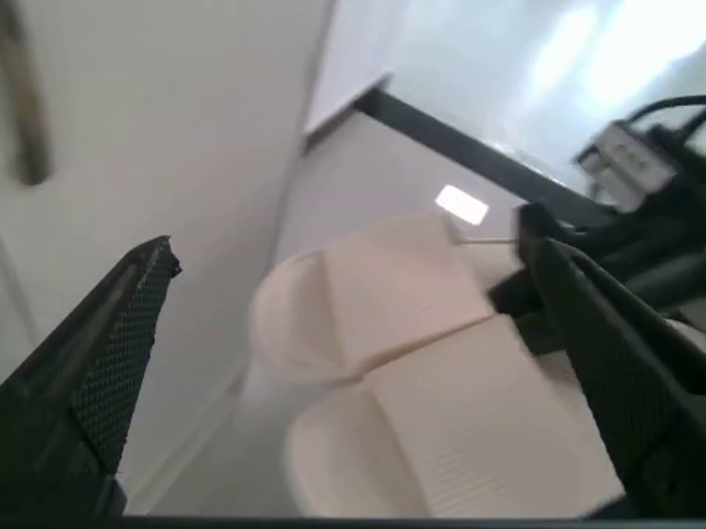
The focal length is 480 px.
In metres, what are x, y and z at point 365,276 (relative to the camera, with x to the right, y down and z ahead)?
(0.006, 0.007, 0.272)

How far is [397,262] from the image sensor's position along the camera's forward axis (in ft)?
0.90

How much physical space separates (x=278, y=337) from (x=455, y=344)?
0.10 m

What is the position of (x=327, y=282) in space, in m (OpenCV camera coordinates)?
(-0.015, 0.011, 0.279)

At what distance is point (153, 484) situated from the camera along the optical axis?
23.54 inches

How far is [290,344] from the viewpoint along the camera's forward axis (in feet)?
0.89

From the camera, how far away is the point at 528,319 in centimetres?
26.1

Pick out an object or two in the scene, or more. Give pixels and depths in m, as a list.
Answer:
- white slippers (439,366): 0.243 m

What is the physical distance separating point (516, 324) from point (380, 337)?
0.242 feet

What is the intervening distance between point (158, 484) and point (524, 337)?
21.22 inches

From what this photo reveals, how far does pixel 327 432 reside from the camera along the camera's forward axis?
0.25 meters

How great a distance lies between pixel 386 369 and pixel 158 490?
1.631 feet

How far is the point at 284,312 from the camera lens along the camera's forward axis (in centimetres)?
27.8

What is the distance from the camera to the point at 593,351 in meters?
0.10

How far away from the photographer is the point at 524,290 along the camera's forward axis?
0.875 feet
